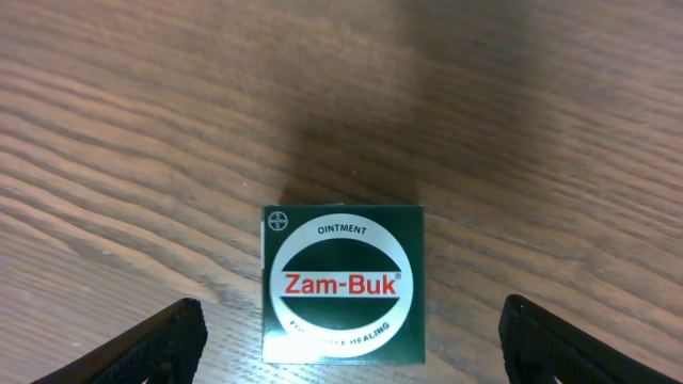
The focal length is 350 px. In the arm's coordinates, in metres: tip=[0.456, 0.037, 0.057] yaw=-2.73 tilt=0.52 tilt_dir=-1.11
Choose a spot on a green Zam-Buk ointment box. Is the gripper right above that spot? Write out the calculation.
Green Zam-Buk ointment box: at (344, 287)
Spot straight below the gripper: (344, 287)
Gap right in the picture: about 0.000 m
Gap up in the picture: about -0.001 m
Picture right, in the arm's axes = (cos(yaw), sin(yaw)) = (cos(-2.73), sin(-2.73)) = (-0.916, -0.400)
Picture up, in the arm's axes = (-sin(yaw), cos(yaw)) = (0.400, -0.916)
Move = gap right * picture right + gap up * picture up = 0.000 * (-0.916, -0.400) + (-0.001) * (0.400, -0.916) = (0.000, 0.001) m
Target = tip + move = (0.456, 0.037) + (0.000, 0.001) = (0.456, 0.038) m
Distance to move = sqrt(0.000^2 + 0.001^2) = 0.001 m
Lined up (within 0.02 m)? 0.001 < 0.02, so yes
